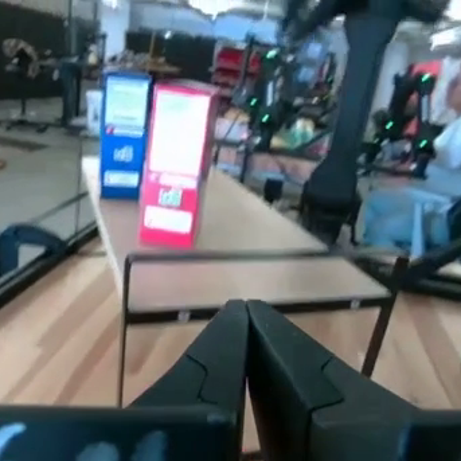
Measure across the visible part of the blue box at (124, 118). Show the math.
Physical size ≈ 11.9 cm
Edge pixels: (119, 198), (128, 73)
Size in pixels = sqrt((128 - 119)^2 + (198 - 73)^2) = 125 px
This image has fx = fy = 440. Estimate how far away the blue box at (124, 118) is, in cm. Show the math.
Distance from the camera = focal length * physical size / size in pixels = 440 * 11.9 / 125 = 41.9 cm
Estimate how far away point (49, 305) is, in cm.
51.5
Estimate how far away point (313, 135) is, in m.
2.019
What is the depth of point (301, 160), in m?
1.826
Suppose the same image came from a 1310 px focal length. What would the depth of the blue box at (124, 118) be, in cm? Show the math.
Distance from the camera = focal length * physical size / size in pixels = 1310 * 11.9 / 125 = 124.7 cm
